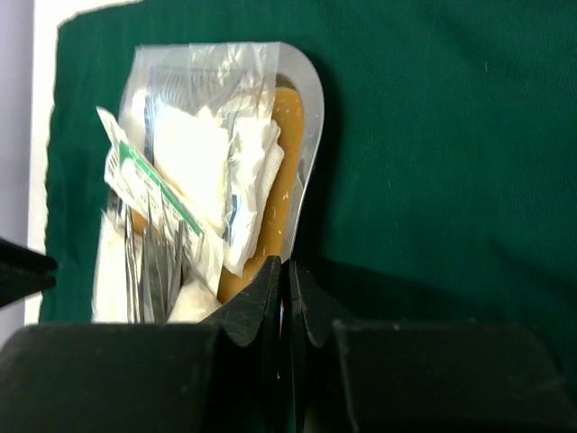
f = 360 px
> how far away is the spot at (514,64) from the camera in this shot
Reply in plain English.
10.3 centimetres, roughly.
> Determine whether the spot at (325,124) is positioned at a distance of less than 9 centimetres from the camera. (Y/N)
N.
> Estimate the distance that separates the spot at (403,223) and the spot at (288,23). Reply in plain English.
Just about 10.4 centimetres.
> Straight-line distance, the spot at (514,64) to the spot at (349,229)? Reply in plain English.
Looks like 7.5 centimetres.
